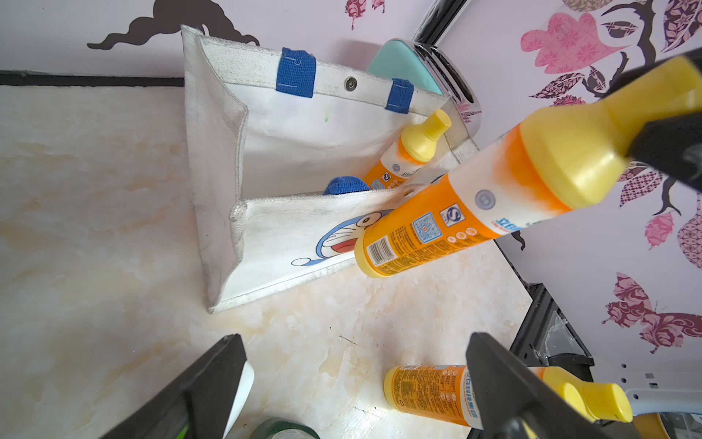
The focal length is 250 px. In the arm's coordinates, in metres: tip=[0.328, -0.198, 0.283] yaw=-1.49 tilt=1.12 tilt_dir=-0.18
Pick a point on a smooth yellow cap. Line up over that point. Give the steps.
Smooth yellow cap: at (420, 136)
Where the gripper would land: (250, 373)
Gap right in the picture ≈ 0.130 m
Gap up in the picture ≈ 0.242 m
Picture right, in the arm's axes = (cos(yaw), sin(yaw)) = (cos(-1.49), sin(-1.49)) = (0.081, -0.997)
Picture up, in the arm's axes = (-sin(yaw), cos(yaw)) = (0.997, 0.081)
Move = gap right × picture right + gap up × picture up = 0.130 × (0.081, -0.997) + 0.242 × (0.997, 0.081) = (0.252, -0.110) m
New position = tip + move = (0.328, -0.198) + (0.252, -0.110) = (0.580, -0.308) m
Length of the move = √(0.252² + (-0.110)²) = 0.275 m
Lined up before moving (within 0.02 m)? 0.275 ≥ 0.02, so no
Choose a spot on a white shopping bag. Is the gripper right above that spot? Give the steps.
White shopping bag: at (293, 121)
Where the gripper would land: (250, 373)
Gap right in the picture ≈ -0.027 m (as if seen from straight overhead; perspective puts the point's pixel right of the landing spot)
Gap up in the picture ≈ 0.211 m
Picture right, in the arm's axes = (cos(yaw), sin(yaw)) = (cos(-1.49), sin(-1.49)) = (0.081, -0.997)
Picture up, in the arm's axes = (-sin(yaw), cos(yaw)) = (0.997, 0.081)
Move = gap right × picture right + gap up × picture up = -0.027 × (0.081, -0.997) + 0.211 × (0.997, 0.081) = (0.208, 0.044) m
New position = tip + move = (0.328, -0.198) + (0.208, 0.044) = (0.536, -0.154) m
Length of the move = √(0.208² + 0.044²) = 0.213 m
Lined up (within 0.02 m)? 0.213 ≥ 0.02, so no
